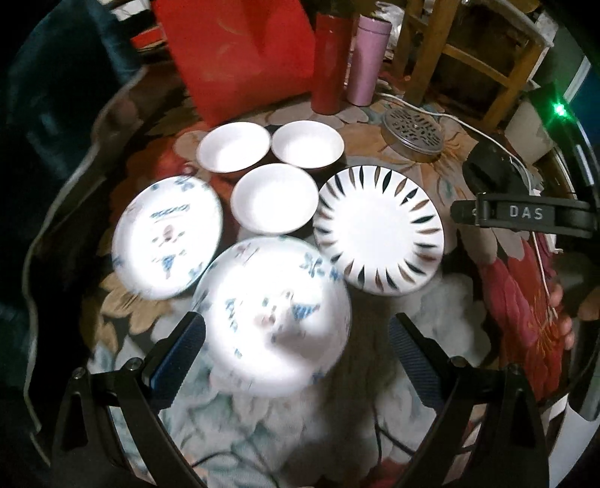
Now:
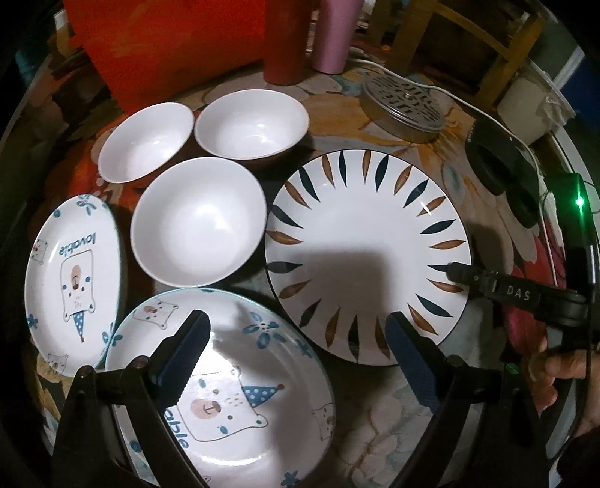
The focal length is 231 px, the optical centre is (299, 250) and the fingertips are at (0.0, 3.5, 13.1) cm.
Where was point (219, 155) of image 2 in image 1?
[289, 163]
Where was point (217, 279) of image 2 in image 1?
[287, 232]
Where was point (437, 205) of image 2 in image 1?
[422, 205]
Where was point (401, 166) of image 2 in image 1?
[400, 179]
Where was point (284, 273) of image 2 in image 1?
[323, 235]
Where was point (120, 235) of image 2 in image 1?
[221, 204]
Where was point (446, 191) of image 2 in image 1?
[439, 197]
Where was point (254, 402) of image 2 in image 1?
[298, 318]
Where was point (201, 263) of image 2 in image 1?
[278, 223]
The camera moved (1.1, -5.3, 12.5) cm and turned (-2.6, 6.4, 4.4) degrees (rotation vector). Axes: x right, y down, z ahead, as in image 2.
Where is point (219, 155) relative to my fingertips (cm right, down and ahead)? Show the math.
Same point in image 1: (289, 163)
Lens distortion: too large to triangulate
Estimated depth ≈ 17.5 cm
Right of the camera ≈ -6.7 cm
Down from the camera ≈ -7.9 cm
From the fingertips = (right, down, depth) − fingertips = (-6.7, -7.9, 17.5) − (0.0, 3.5, 13.1) = (-6.7, -11.4, 4.4) cm
Between the fingers? no
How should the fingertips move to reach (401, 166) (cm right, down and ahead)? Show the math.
Same point in image 1: (400, 179)
Lens distortion: too large to triangulate
Estimated depth ≈ 21.4 cm
Right of the camera ≈ 10.8 cm
Down from the camera ≈ -8.7 cm
From the fingertips = (right, down, depth) − fingertips = (10.8, -8.7, 21.4) − (0.0, 3.5, 13.1) = (10.8, -12.2, 8.3) cm
Between the fingers? no
